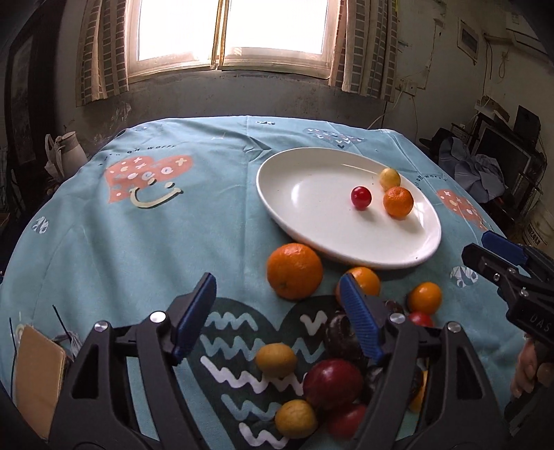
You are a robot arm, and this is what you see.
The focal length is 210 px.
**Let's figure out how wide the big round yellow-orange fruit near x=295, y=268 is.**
4.4 cm

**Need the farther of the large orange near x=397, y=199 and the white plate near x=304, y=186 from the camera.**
the white plate

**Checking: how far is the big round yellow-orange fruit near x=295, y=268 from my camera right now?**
15.6 cm

